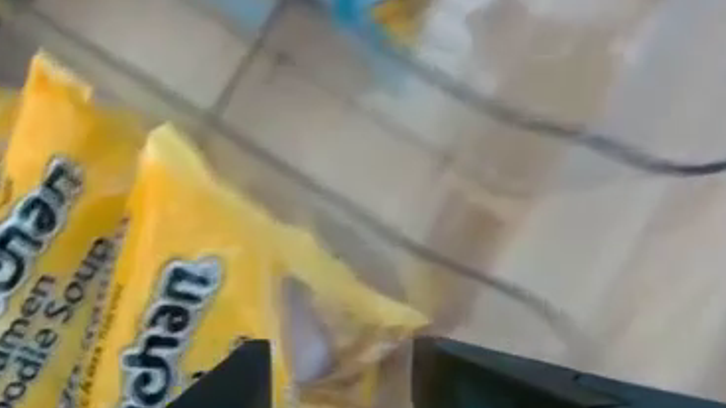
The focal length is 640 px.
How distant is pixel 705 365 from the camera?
0.870 feet

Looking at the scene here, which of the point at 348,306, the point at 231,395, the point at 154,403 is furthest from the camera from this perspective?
the point at 348,306

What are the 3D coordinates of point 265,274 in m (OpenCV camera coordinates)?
(-0.028, 0.020, 0.178)

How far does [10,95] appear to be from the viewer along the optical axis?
223 millimetres

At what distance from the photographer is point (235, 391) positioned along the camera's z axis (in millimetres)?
79

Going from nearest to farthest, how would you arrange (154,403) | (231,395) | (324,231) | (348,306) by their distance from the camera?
(231,395)
(154,403)
(348,306)
(324,231)

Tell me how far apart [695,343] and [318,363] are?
0.524 ft

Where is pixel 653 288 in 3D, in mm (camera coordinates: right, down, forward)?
(115, 35, 268)

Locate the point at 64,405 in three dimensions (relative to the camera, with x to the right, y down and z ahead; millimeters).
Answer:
(-86, 58, 170)

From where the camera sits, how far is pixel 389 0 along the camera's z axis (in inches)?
9.16

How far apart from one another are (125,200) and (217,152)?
8.8 centimetres

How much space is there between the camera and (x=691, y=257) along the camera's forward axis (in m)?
0.27

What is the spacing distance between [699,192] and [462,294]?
10.5 centimetres

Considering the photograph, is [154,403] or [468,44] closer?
[154,403]

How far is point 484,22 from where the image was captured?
27.9 cm

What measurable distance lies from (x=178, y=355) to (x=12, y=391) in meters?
0.05

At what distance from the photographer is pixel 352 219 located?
261 millimetres

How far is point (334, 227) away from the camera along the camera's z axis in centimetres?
25.9

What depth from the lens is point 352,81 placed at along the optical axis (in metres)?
0.27

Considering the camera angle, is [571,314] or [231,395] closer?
[231,395]

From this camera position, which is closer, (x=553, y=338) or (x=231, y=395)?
(x=231, y=395)

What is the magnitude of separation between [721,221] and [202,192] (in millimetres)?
215

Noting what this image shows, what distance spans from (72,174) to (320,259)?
80 mm
